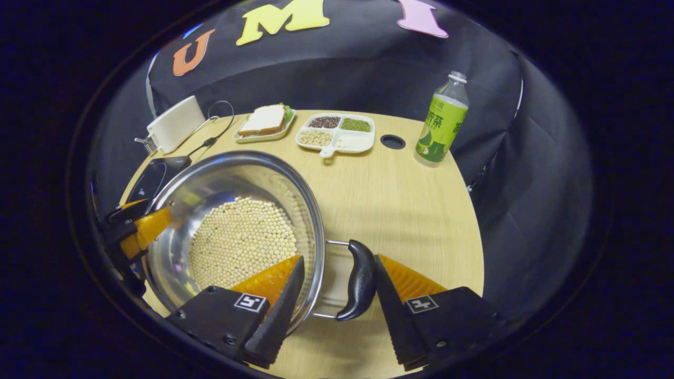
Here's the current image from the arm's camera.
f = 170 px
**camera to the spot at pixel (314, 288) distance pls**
about 10.4 cm

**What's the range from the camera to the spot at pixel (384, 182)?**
about 26.9 cm

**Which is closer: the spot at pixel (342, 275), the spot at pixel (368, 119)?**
the spot at pixel (342, 275)

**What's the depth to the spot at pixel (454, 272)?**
about 16.5 cm

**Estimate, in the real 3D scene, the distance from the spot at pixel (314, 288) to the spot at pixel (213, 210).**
about 22.7 cm

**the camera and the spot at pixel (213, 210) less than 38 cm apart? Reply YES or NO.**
YES

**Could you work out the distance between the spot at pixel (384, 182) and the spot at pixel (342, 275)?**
about 17.3 cm

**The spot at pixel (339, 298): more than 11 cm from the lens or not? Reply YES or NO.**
YES

